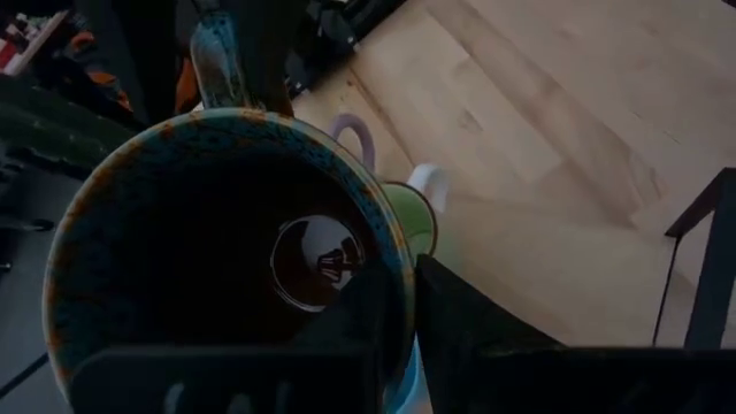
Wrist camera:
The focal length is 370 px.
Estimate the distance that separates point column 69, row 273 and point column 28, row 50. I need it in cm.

About 298.8 cm.

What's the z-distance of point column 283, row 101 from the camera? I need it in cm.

Maybe 12.4 cm.

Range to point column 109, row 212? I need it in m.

0.108 m from the camera.

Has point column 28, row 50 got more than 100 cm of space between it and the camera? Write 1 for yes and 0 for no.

1

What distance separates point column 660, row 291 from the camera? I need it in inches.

Point column 660, row 291 sits about 10.7 in away.

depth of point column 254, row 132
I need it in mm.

The camera is 105 mm from point column 254, row 132.

